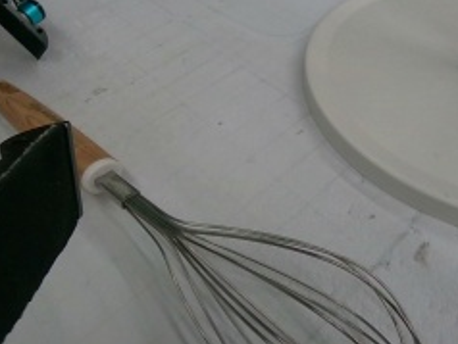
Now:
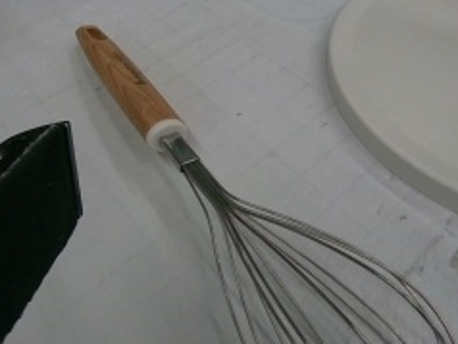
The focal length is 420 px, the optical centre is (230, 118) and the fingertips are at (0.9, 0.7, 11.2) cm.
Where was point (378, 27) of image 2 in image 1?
[351, 41]
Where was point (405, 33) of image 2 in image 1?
[376, 47]
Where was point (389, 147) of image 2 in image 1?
[360, 151]
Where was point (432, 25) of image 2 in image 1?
[400, 39]
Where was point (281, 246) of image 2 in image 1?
[239, 259]
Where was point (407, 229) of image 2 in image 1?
[375, 227]
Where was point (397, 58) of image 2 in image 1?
[368, 70]
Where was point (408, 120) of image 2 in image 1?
[378, 126]
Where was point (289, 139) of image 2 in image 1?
[266, 146]
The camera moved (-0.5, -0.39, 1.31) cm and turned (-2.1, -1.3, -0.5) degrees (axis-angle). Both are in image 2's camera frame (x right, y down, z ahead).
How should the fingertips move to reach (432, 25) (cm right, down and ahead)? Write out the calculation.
Match in image 1: (400, 39)
Lens distortion: small
Without the rotation = (400, 39) rotated by (2.1, 1.3, 0.5) degrees = (413, 24)
Shift in x = 413 − 432 = -19 px
Pixels from centre = 413 − 230 = 183 px
Depth = (focal length × move right − pixels from centre × move ahead) / shift = (420 × (-0.5) − 183 × 1.31) / (-19) = (-210 − 239.73) / (-19) = -449.73 / (-19) = 23.7 cm
Right of the camera = (x − centre x) × depth / focal length = (432 − 230) × 23.7 / 420 = 11.4 cm
Down from the camera = (y − centre y) × depth / focal length = (25 − 118) × 23.7 / 420 = -5.2 cm
Offset = (right, down, depth) − fingertips = (11.4, -5.2, 23.7) − (0.9, 0.7, 11.2) = (10.5, -5.9, 12.5) cm
Would closing now pinch that exact spot? no
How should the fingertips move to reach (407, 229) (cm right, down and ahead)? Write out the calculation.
Match in image 1: (375, 227)
Lens distortion: small
Without the rotation = (375, 227) rotated by (2.1, 1.3, 0.5) degrees = (384, 213)
Shift in x = 384 − 407 = -23 px
Pixels from centre = 384 − 230 = 154 px
Depth = (focal length × move right − pixels from centre × move ahead) / shift = (420 × (-0.5) − 154 × 1.31) / (-23) = (-210 − 201.74) / (-23) = -411.74 / (-23) = 17.9 cm
Right of the camera = (x − centre x) × depth / focal length = (407 − 230) × 17.9 / 420 = 7.5 cm
Down from the camera = (y − centre y) × depth / focal length = (229 − 118) × 17.9 / 420 = 4.7 cm
Offset = (right, down, depth) − fingertips = (7.5, 4.7, 17.9) − (0.9, 0.7, 11.2) = (6.6, 4.0, 6.7) cm
Would closing now pinch that exact spot? no
